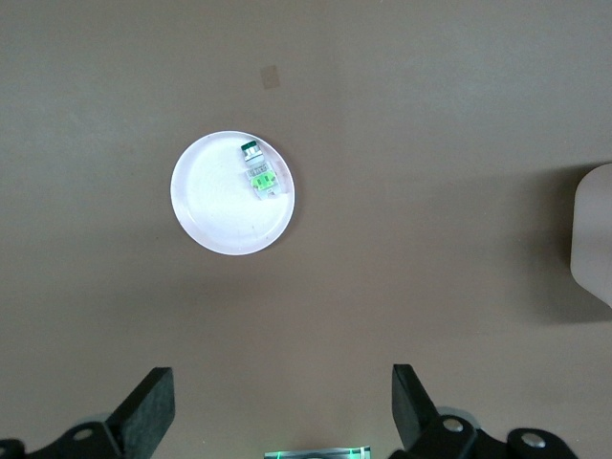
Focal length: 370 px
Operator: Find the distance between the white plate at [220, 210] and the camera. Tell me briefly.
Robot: The white plate at [220, 210] lies at roughly 56.9 centimetres from the camera.
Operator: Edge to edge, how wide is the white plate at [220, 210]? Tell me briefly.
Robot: Edge to edge, the white plate at [220, 210] spans 18.5 centimetres.
